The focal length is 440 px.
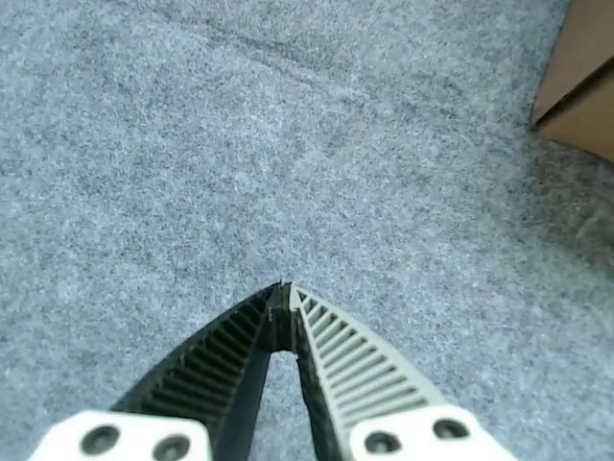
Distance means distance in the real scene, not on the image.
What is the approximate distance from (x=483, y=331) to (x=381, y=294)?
1.43 inches

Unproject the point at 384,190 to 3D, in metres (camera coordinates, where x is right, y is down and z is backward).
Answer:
(0.030, -0.012, -0.155)

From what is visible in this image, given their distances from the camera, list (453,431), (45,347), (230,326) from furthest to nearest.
1. (45,347)
2. (230,326)
3. (453,431)

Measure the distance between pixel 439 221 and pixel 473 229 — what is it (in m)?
0.012

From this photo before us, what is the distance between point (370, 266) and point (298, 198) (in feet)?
0.114

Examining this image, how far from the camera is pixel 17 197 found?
0.154 metres

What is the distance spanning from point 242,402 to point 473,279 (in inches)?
3.74

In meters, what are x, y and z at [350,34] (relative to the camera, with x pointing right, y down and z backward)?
(0.019, -0.071, -0.163)

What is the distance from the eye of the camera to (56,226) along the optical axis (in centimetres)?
15.3

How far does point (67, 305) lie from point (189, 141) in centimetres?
7.0

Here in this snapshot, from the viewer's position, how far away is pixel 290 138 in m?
0.158

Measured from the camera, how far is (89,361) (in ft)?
0.482

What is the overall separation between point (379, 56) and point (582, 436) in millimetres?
149

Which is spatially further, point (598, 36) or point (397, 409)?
point (598, 36)

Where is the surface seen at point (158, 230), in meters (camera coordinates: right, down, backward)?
(-0.050, 0.002, -0.153)

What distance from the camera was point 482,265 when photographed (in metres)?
0.151

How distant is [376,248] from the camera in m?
0.152

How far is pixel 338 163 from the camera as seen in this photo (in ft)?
0.513

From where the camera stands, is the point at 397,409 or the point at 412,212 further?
the point at 412,212

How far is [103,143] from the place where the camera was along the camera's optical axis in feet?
0.515

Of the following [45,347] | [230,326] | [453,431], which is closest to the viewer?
[453,431]

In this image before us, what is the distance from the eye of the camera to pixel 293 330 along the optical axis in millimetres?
117

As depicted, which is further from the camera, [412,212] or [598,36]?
[412,212]
